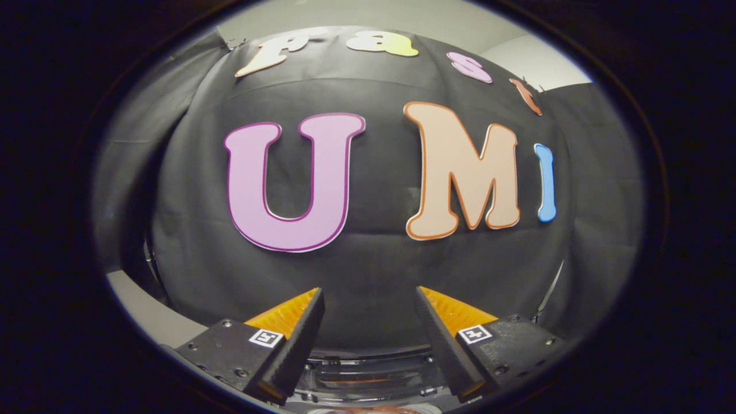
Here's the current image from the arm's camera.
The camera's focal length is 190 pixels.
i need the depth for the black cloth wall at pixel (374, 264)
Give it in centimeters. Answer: Its depth is about 34.0 cm.
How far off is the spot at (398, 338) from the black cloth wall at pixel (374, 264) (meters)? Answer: Around 0.255 m.
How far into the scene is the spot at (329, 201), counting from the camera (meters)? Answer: That's 0.319 m.
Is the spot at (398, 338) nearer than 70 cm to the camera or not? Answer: Yes.
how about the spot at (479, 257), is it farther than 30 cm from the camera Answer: Yes.
